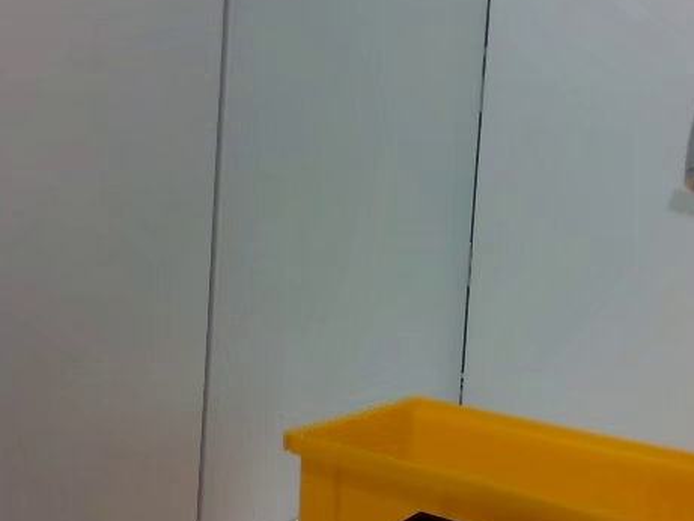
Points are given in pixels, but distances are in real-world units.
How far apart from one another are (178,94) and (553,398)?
0.530 meters

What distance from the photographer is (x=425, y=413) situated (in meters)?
0.609

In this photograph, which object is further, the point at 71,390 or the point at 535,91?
the point at 535,91

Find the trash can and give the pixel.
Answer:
[497, 482]

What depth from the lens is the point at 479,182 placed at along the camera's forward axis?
3.150 ft

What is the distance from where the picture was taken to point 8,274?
0.476 meters

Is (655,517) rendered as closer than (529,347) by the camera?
Yes

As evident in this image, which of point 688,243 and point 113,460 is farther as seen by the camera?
point 688,243

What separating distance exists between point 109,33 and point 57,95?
0.053 m

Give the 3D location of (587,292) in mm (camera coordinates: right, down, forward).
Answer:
(233, 31, 911)

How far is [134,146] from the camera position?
54.6 centimetres

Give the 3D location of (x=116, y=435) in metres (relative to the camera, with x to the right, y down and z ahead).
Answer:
(-0.140, 0.107, 0.553)

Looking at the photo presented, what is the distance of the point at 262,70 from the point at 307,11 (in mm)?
73

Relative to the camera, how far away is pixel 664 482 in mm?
516

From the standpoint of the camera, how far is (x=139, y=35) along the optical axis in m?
0.543

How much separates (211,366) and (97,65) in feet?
0.717

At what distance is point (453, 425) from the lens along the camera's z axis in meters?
0.624

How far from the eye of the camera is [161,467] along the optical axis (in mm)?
587
